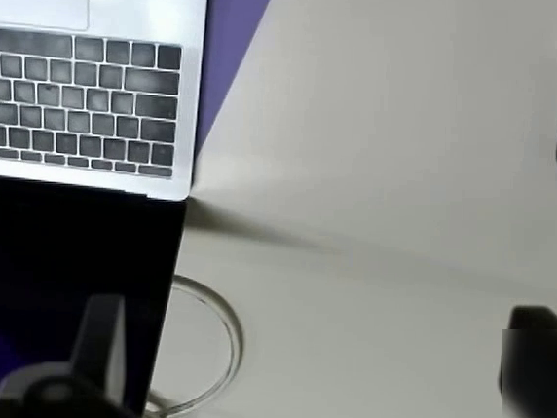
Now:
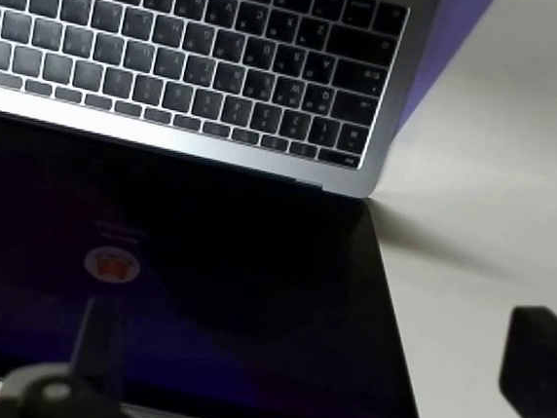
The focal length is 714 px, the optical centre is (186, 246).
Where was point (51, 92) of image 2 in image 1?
out of view
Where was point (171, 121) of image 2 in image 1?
[19, 156]
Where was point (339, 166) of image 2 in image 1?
[157, 177]
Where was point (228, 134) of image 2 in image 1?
[64, 162]
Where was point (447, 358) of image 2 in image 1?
[286, 316]
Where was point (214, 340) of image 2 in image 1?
[7, 342]
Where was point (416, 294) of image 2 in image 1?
[248, 269]
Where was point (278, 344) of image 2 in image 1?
[56, 341]
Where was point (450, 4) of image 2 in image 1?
[220, 37]
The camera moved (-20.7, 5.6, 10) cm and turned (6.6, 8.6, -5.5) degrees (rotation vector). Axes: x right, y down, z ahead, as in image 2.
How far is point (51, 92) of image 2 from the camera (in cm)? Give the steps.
Match in image 1: out of view, so can't triangulate
Estimated depth ≈ 45.2 cm
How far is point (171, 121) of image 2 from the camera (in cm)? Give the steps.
Match in image 1: (19, 156)
Lens distortion: small
Without the rotation = (19, 156) rotated by (-6.6, -8.6, 5.5) degrees = (-91, 215)
Shift in x = -91 − 171 = -262 px
Pixels from centre = -91 − 186 = -277 px
Depth = (focal length × move right − pixels from centre × move ahead) / shift = (714 × (-20.7) − (-277) × 10) / (-262) = (-14779.8 − (-2770)) / (-262) = -12009.8 / (-262) = 45.8 cm
